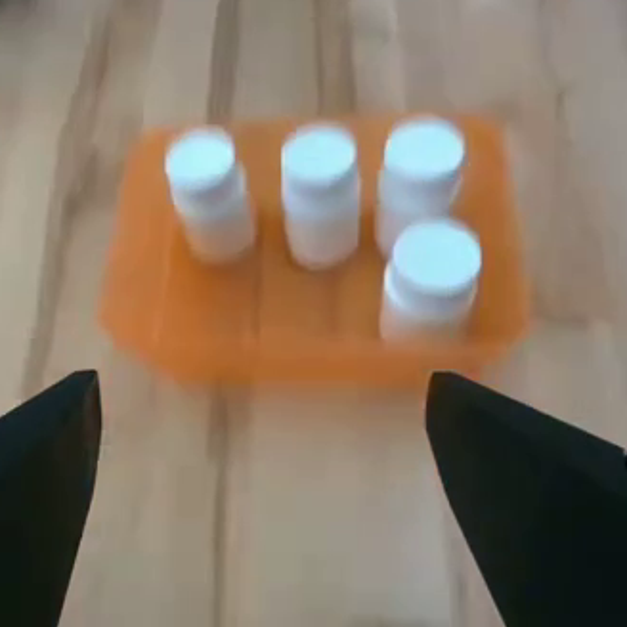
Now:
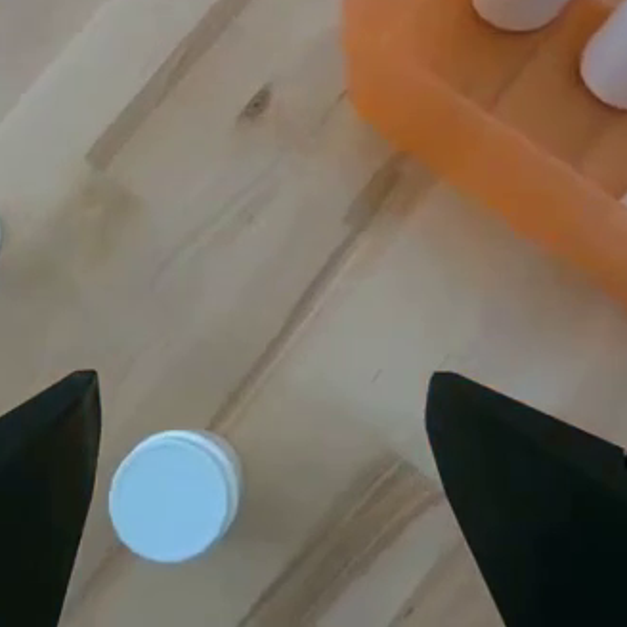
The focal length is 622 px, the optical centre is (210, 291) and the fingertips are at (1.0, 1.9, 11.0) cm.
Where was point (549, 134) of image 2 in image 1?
[307, 309]
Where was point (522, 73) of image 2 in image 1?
[263, 284]
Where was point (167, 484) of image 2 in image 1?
out of view
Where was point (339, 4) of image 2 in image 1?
[106, 333]
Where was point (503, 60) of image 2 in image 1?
[245, 284]
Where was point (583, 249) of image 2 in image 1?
[378, 372]
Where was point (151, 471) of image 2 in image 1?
out of view
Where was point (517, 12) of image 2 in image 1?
[229, 250]
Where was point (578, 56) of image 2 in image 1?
[288, 252]
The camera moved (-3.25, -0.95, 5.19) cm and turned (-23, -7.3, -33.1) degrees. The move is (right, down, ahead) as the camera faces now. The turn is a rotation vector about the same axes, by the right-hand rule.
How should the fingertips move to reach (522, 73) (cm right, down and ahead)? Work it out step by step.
Match in image 1: (263, 284)
Lens distortion: small
Without the rotation = (263, 284) rotated by (23, 7.3, 33.1) degrees = (418, 90)
Disparity in x = 418 - 522 = -104 px
Pixels from centre = 418 - 210 = 208 px
Depth = (focal length × move right - pixels from centre × move ahead) / disparity = (622 × (-3.25) - 208 × 5.19) / (-104) = (-2021.5 - 1079.52) / (-104) = -3101.02 / (-104) = 29.8 cm
Right of the camera ≈ 15.1 cm
Down from the camera ≈ -10.6 cm
Offset = (right, down, depth) - fingertips = (15.1, -10.6, 29.8) - (1.0, 1.9, 11.0) = (14.1, -12.5, 18.8) cm
If I closed now, would that point be between the fingertips? no
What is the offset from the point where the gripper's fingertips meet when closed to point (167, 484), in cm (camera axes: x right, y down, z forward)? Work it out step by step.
Match in image 1: out of view, so can't triangulate
Estimated depth ≈ 19.8 cm
Right of the camera = (x - centre x) × depth / focal length = (167 - 210) × 19.8 / 622 = -1.4 cm
Down from the camera = (y - centre y) × depth / focal length = (484 - 291) × 19.8 / 622 = 6.1 cm
Offset = (right, down, depth) - fingertips = (-1.4, 6.1, 19.8) - (1.0, 1.9, 11.0) = (-2.4, 4.2, 8.8) cm
If I closed now, would that point be between the fingertips? no
